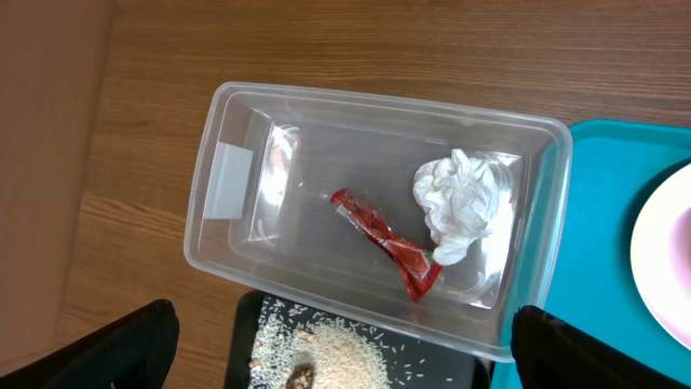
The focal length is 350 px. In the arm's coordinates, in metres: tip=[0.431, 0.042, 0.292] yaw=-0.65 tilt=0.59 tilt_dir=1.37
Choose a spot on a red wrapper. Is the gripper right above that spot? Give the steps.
Red wrapper: at (418, 269)
Where the gripper would land: (418, 248)
Gap right in the image ≈ -0.001 m
Gap up in the image ≈ -0.022 m
Image right, in the arm's axes = (cos(yaw), sin(yaw)) = (cos(-0.65), sin(-0.65)) = (0.796, -0.605)
Image up, in the arm's axes = (-sin(yaw), cos(yaw)) = (0.605, 0.796)
Move = gap right × image right + gap up × image up = -0.001 × (0.796, -0.605) + (-0.022) × (0.605, 0.796) = (-0.014, -0.017) m
Target = tip + move = (0.431, 0.042) + (-0.014, -0.017) = (0.417, 0.025) m
Distance to move = √((-0.014)² + (-0.017)²) = 0.022 m
Lined up (within 0.02 m)? 0.022 ≥ 0.02, so no
